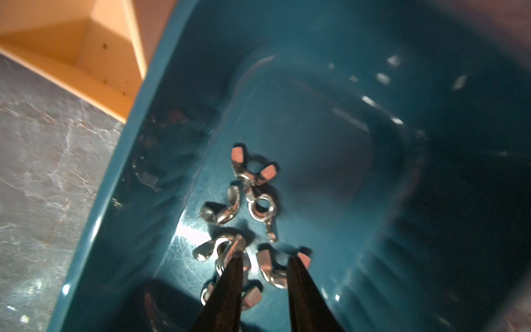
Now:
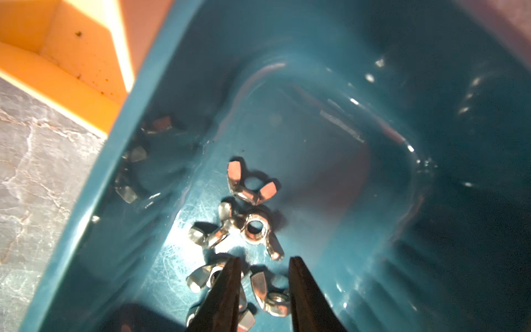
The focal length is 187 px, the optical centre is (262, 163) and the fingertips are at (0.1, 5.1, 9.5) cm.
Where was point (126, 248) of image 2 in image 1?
[144, 226]
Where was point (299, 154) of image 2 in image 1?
[296, 139]
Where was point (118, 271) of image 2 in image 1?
[136, 247]
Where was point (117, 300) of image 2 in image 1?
[139, 275]
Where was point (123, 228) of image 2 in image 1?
[141, 209]
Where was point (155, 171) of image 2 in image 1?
[166, 157]
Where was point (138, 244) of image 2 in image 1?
[155, 222]
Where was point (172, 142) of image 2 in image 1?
[181, 128]
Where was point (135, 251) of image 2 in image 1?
[154, 228]
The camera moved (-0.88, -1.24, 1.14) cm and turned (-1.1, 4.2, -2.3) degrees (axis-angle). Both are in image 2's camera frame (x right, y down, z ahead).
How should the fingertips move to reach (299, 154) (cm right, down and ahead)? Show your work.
In image 1: (296, 139)
Lens distortion: small
Without the rotation = (296, 139) rotated by (1.1, -4.2, 2.3) degrees = (283, 137)
Shift in y = 137 - 154 = -17 px
Pixels from centre = 137 - 163 = -26 px
Depth = (focal length * move down - pixels from centre * move ahead) / shift = (187 * (-1.24) - (-26) * 1.14) / (-17) = (-231.88 - (-29.64)) / (-17) = -202.24 / (-17) = 11.9 cm
Right of the camera = (x - centre x) * depth / focal length = (299 - 262) * 11.9 / 187 = 2.4 cm
Down from the camera = (y - centre y) * depth / focal length = (154 - 163) * 11.9 / 187 = -0.6 cm
From the fingertips = (right, down, depth) - fingertips = (2.4, -0.6, 11.9) - (0.1, 5.1, 9.5) = (2.3, -5.7, 2.4) cm
If I closed now, would that point be between the fingertips? no
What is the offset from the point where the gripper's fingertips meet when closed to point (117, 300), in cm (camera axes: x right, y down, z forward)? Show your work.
In image 1: (139, 275)
Lens distortion: small
Without the rotation = (139, 275) rotated by (1.1, -4.2, 2.3) degrees = (115, 271)
Shift in y = 271 - 300 = -29 px
Pixels from centre = 271 - 163 = 108 px
Depth = (focal length * move down - pixels from centre * move ahead) / shift = (187 * (-1.24) - 108 * 1.14) / (-29) = (-231.88 - 123.12) / (-29) = -355 / (-29) = 12.2 cm
Right of the camera ~ -9.5 cm
Down from the camera ~ 8.4 cm
From the fingertips = (right, down, depth) - fingertips = (-9.5, 8.4, 12.2) - (0.1, 5.1, 9.5) = (-9.6, 3.3, 2.7) cm
If I closed now, would that point be between the fingertips? no
